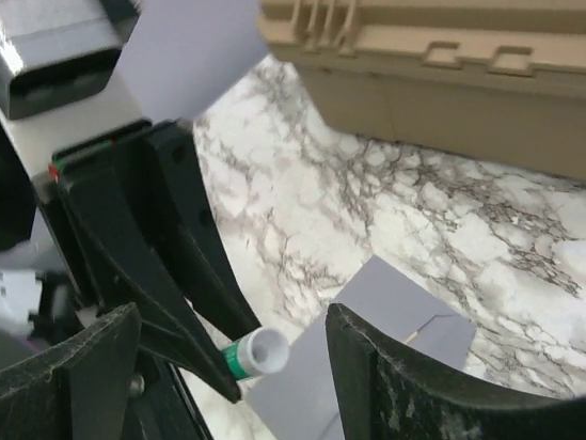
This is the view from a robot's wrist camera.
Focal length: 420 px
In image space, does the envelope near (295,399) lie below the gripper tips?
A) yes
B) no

A) yes

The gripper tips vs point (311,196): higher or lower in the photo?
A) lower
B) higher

A) lower

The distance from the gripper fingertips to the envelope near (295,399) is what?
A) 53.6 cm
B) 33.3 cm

B) 33.3 cm

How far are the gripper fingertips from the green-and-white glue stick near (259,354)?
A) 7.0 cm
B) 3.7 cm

B) 3.7 cm

